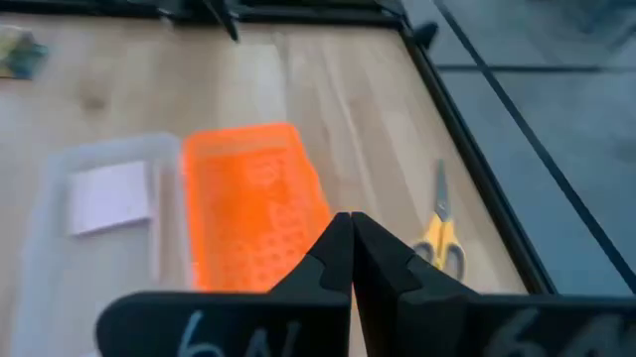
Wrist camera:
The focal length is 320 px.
Prompt: need to line up on the yellow-handled scissors at x=438, y=248, how much each way
A) 5 in left, 6 in down
B) 5 in right, 6 in down
C) 5 in left, 6 in up
D) 5 in right, 6 in up
Response: B) 5 in right, 6 in down

Prompt: fingertips to the orange lid at x=259, y=216, forward component along the tool axis only?
A) 9 in
B) 19 in
Response: A) 9 in

Prompt: I'd like the distance from the camera to the yellow-handled scissors at x=438, y=248.
A) 8 in
B) 15 in
C) 2 in
D) 4 in
Response: B) 15 in

Prompt: With respect to the gripper, is the orange lid at x=259, y=216 located on the left or on the right?
A) left
B) right
Response: A) left

